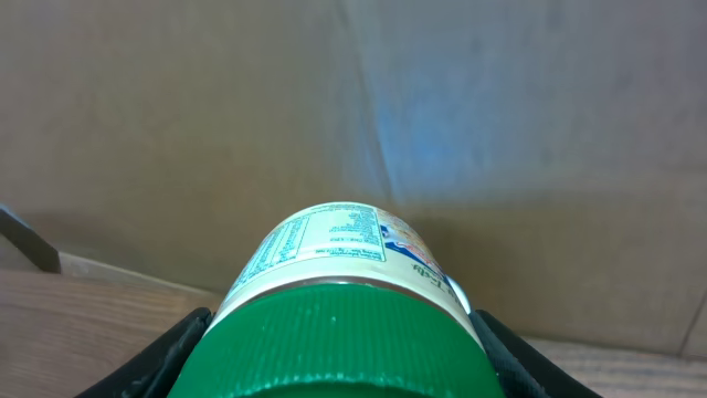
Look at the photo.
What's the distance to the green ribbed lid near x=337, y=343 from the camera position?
Approx. 5.8 cm.
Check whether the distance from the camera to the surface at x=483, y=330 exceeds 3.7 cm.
Yes.
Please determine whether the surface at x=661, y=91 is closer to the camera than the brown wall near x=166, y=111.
Yes.
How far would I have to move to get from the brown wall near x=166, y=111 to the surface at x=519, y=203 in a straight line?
Approx. 21.0 cm.
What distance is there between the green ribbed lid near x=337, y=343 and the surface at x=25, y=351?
Approx. 48.0 cm.
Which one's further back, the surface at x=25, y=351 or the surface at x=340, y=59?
The surface at x=25, y=351.
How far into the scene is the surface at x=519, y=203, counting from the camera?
Approx. 17.4 cm.
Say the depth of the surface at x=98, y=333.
Approx. 36.0 cm.
